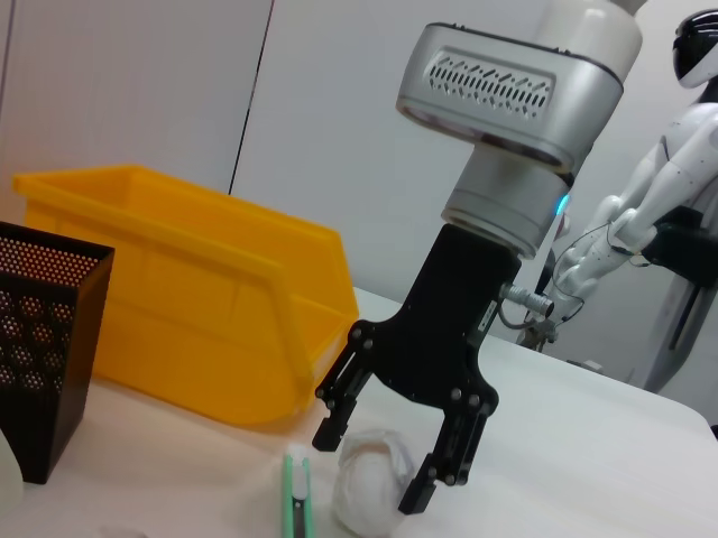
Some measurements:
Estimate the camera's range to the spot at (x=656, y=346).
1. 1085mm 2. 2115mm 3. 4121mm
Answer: 2
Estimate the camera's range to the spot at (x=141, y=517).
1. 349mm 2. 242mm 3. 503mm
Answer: 1
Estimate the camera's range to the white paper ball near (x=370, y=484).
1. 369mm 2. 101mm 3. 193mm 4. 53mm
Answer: 1
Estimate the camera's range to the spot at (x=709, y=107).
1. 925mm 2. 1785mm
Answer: 2
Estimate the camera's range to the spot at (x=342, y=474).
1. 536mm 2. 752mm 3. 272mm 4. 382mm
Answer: 4
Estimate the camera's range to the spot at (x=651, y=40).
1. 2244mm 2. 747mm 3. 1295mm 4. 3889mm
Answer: 1
